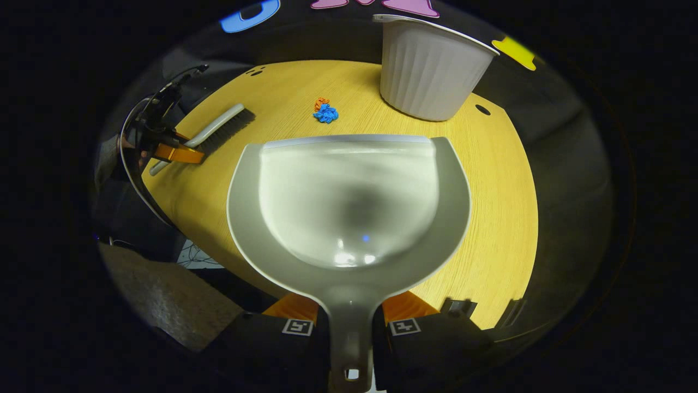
[request] More than 100 mm between the camera and the broom seen at column 218, row 129?
[reply] Yes.
[request] which is nearer, the grey dustpan seen at column 349, row 207 or the crumpled trash seen at column 326, row 113
[reply] The grey dustpan.
[request] Can you tell how far the spot at pixel column 314, row 305 is from the camera? Report lengths in mm.
[reply] ~94 mm.
